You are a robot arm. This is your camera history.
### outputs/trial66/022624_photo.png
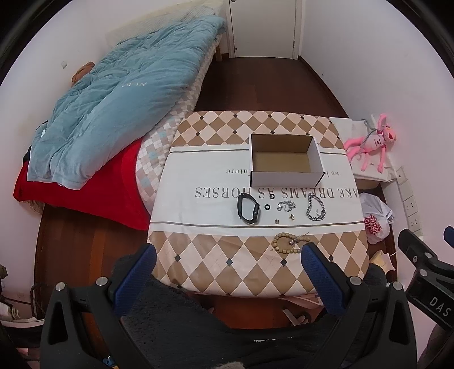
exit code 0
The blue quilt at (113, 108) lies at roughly 0.41 m from the camera.
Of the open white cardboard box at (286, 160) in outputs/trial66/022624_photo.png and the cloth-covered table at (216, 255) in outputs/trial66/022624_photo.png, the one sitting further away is the open white cardboard box.
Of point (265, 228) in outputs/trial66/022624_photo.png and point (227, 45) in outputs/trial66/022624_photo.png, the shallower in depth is point (265, 228) in outputs/trial66/022624_photo.png.
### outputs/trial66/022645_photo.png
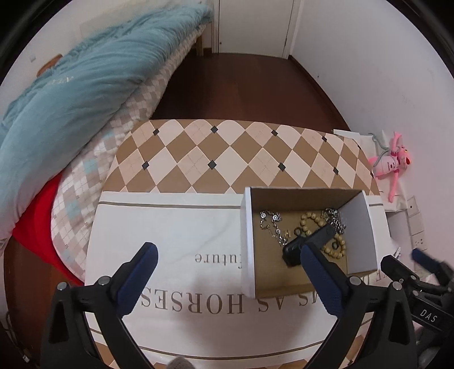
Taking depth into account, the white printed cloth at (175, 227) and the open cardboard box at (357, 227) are 0.27 m apart.
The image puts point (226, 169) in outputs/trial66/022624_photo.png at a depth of 0.47 m.
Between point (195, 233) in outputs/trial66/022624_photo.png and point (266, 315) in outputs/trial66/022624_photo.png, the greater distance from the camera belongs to point (266, 315) in outputs/trial66/022624_photo.png.
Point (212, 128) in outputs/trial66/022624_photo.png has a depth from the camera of 0.55 m.
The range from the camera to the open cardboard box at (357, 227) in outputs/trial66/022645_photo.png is 0.20 m.
